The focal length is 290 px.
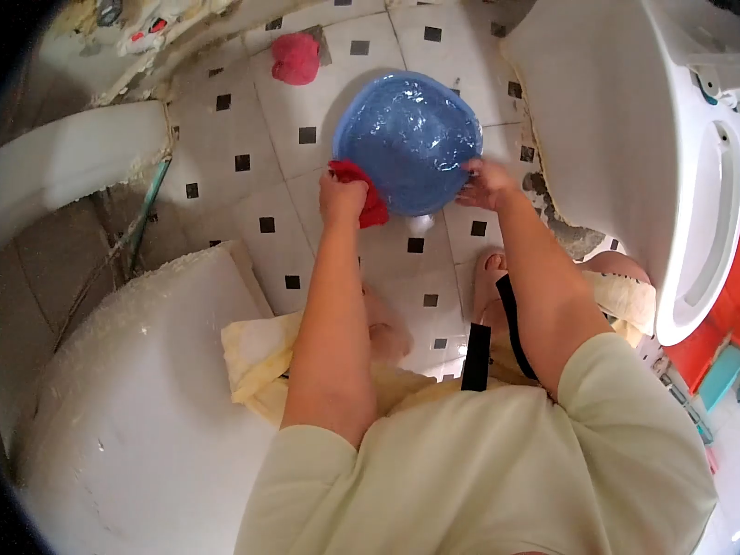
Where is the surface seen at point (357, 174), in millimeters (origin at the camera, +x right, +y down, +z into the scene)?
(-21, -151, 400)

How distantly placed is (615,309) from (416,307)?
1.597 feet

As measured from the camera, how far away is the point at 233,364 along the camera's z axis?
294 mm

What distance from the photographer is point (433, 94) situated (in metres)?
0.406

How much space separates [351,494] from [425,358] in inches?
24.94

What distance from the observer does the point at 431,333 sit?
73.4 cm

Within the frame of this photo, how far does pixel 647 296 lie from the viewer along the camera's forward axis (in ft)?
0.700

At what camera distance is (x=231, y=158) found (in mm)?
528

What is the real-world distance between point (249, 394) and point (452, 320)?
56.2 centimetres

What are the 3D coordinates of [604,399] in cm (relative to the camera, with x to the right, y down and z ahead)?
(16.9, 9.0, 14.0)

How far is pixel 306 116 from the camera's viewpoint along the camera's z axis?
498 mm

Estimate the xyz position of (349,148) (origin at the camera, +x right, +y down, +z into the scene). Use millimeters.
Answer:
(-39, -224, 459)

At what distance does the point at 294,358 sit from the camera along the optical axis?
28.7 centimetres

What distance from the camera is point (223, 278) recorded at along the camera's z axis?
43.9 cm

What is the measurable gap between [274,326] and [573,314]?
33.0 centimetres

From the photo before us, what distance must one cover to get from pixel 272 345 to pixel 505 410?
0.806ft

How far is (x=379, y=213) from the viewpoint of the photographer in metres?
0.447
